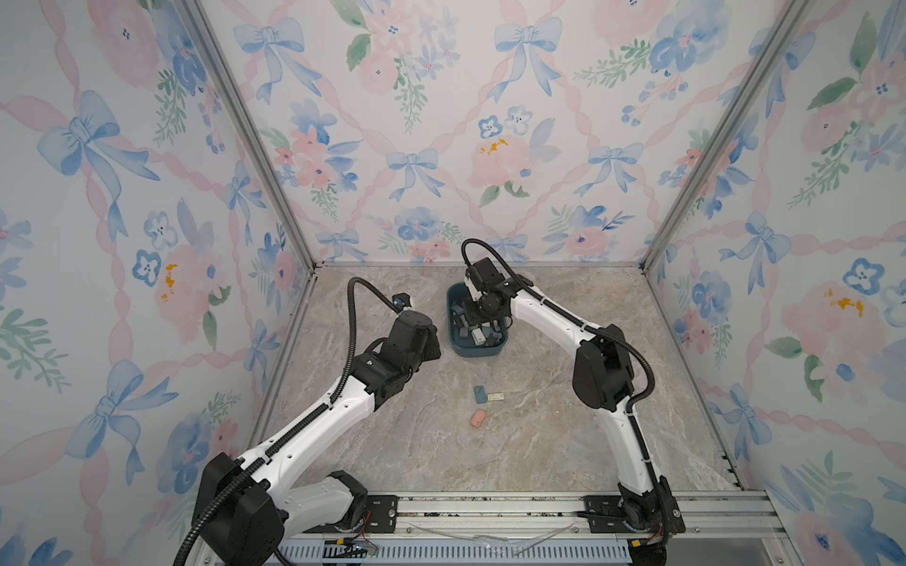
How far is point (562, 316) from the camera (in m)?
0.640
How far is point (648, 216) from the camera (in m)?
1.110
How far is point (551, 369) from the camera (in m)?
0.978
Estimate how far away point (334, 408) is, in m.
0.495
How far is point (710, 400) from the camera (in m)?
0.964
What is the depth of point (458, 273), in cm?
120.7
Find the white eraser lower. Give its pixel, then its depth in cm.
(478, 337), 101.7 cm
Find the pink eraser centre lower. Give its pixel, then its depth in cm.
(477, 419), 88.1 cm
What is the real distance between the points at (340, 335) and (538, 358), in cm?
58.1
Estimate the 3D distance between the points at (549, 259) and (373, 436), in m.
0.811
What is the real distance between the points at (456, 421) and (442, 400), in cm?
6.4
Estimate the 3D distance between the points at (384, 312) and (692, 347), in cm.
92.8
